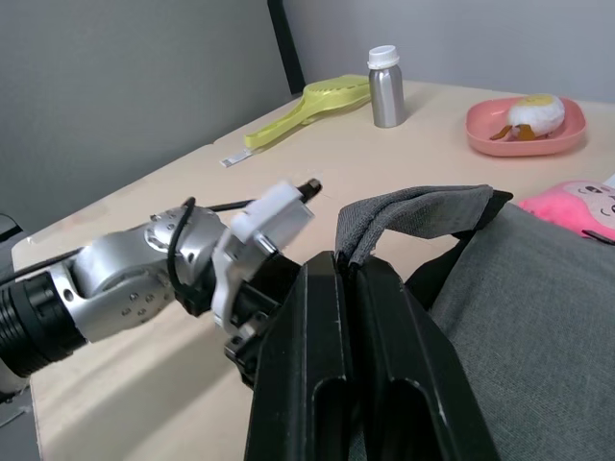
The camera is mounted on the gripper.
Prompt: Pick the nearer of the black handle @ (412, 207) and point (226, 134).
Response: The nearer one is the black handle @ (412, 207).

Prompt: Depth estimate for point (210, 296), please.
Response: 24.1 centimeters or so.

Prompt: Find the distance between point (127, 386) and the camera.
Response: Maybe 31.4 centimeters.

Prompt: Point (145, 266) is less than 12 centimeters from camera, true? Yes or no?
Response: No.

